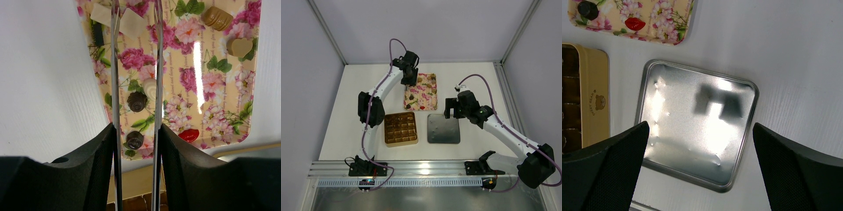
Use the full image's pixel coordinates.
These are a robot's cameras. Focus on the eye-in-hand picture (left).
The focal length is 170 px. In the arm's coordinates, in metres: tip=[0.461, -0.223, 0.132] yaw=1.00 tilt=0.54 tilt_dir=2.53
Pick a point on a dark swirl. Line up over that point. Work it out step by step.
Dark swirl: pixel (137, 101)
Spot straight below the gripper: (135, 95)
Gap right in the picture ≈ 0.002 m
Gap up in the picture ≈ -0.006 m
Picture right, in the arm's axes = (cos(yaw), sin(yaw)) = (cos(1.00), sin(1.00)) = (0.540, 0.841)
Picture up, in the arm's axes = (-sin(yaw), cos(yaw)) = (-0.841, 0.540)
Move = gap right · picture right + gap up · picture up = 0.002 · (0.540, 0.841) + (-0.006) · (-0.841, 0.540) = (0.006, -0.002) m
Target = tip + move = (0.461, -0.223) + (0.006, -0.002) = (0.467, -0.225) m
Length of the move = √(0.006² + (-0.002)²) = 0.006 m
Lined up before the move (within 0.02 m)? 0.006 < 0.02, so yes
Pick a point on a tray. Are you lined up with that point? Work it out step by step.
Tray: pixel (206, 88)
Spot straight below the gripper: (135, 95)
Gap right in the picture ≈ 0.103 m
Gap up in the picture ≈ 0.009 m
Picture right, in the arm's axes = (cos(yaw), sin(yaw)) = (cos(1.00), sin(1.00)) = (0.540, 0.841)
Picture up, in the arm's axes = (-sin(yaw), cos(yaw)) = (-0.841, 0.540)
Move = gap right · picture right + gap up · picture up = 0.103 · (0.540, 0.841) + 0.009 · (-0.841, 0.540) = (0.048, 0.091) m
Target = tip + move = (0.461, -0.223) + (0.048, 0.091) = (0.509, -0.132) m
Length of the move = √(0.048² + 0.091²) = 0.103 m
Lined up (within 0.02 m)? 0.103 ≥ 0.02, so no
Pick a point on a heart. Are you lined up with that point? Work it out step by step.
Heart: pixel (240, 46)
Spot straight below the gripper: (135, 95)
Gap right in the picture ≈ 0.133 m
Gap up in the picture ≈ 0.067 m
Picture right, in the arm's axes = (cos(yaw), sin(yaw)) = (cos(1.00), sin(1.00)) = (0.540, 0.841)
Picture up, in the arm's axes = (-sin(yaw), cos(yaw)) = (-0.841, 0.540)
Move = gap right · picture right + gap up · picture up = 0.133 · (0.540, 0.841) + 0.067 · (-0.841, 0.540) = (0.015, 0.148) m
Target = tip + move = (0.461, -0.223) + (0.015, 0.148) = (0.476, -0.075) m
Length of the move = √(0.015² + 0.148²) = 0.149 m
Lined up (within 0.02 m)? 0.149 ≥ 0.02, so no
